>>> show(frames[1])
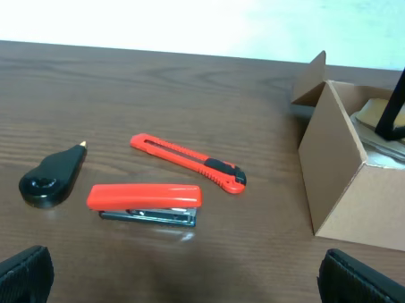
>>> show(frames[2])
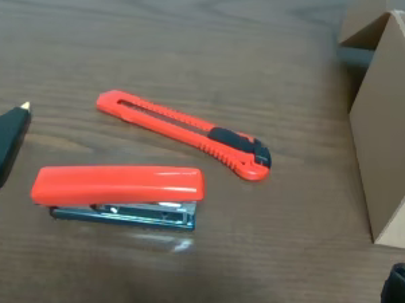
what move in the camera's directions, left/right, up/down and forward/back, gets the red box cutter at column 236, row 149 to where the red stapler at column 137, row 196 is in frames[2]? 66 millimetres left, 25 millimetres down, 64 millimetres back
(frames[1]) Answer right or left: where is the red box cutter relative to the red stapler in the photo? right
